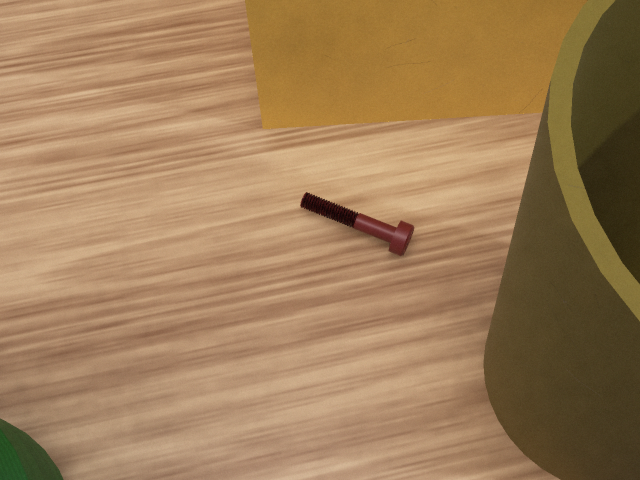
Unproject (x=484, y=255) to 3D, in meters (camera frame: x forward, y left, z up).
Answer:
(0.203, -0.047, -0.004)

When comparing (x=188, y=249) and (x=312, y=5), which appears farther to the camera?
(x=188, y=249)

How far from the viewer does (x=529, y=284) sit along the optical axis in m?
0.12

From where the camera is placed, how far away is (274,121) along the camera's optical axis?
22.0cm

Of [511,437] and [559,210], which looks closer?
[559,210]

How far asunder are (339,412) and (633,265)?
86 mm

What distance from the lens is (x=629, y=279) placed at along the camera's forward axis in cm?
8.4

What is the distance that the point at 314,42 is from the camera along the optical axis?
0.19 metres

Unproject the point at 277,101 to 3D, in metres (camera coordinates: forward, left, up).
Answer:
(0.211, 0.013, 0.041)

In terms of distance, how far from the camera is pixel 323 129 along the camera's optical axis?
0.730 feet

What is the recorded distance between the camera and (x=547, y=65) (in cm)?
20.4

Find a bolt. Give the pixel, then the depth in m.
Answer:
(362,222), 0.200 m

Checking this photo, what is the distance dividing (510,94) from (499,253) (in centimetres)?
5.0

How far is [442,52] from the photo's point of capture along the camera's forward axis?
0.643 feet

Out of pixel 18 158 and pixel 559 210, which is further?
pixel 18 158

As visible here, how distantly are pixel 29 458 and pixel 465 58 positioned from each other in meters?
0.15

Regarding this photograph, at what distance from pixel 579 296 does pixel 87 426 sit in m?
0.14

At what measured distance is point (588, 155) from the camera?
144 mm
